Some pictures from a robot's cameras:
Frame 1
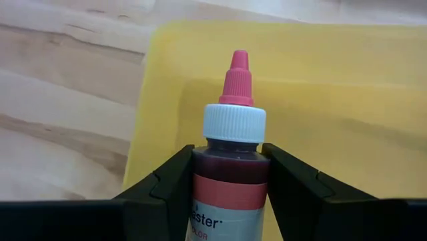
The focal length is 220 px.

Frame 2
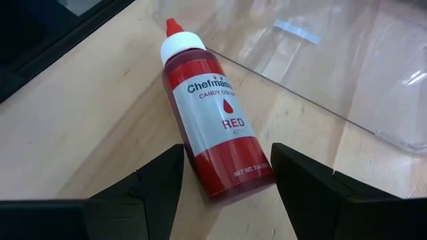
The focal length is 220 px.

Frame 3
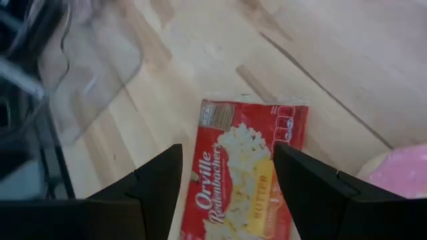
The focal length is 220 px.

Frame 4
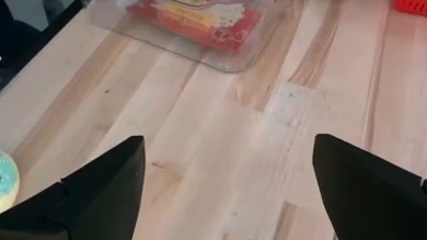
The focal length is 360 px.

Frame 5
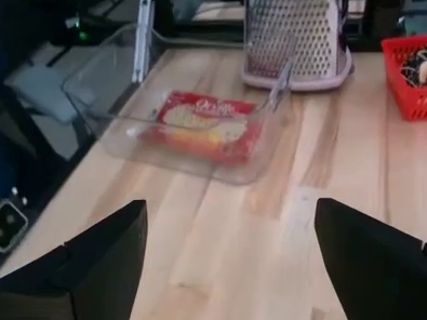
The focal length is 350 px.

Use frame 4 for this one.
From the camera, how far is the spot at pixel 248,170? around 0.325 m
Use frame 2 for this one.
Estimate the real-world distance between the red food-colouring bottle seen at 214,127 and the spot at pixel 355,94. around 0.117 m
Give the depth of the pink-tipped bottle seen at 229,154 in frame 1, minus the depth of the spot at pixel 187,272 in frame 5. -0.255 m
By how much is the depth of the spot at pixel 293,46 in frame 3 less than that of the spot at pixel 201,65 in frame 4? 0.196 m
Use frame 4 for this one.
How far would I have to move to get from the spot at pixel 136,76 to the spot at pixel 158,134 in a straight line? around 0.081 m
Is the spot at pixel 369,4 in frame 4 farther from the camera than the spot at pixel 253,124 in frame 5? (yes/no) yes
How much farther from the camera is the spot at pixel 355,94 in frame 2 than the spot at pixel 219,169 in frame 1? 0.073 m
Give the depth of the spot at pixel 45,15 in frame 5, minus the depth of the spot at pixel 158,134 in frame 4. 0.375 m
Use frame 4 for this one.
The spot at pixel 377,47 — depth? around 0.409 m
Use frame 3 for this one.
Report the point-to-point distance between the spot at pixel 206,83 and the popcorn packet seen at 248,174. around 0.112 m
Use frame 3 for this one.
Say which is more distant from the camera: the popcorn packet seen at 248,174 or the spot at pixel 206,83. the spot at pixel 206,83
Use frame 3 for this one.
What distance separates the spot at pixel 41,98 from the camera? around 0.448 m
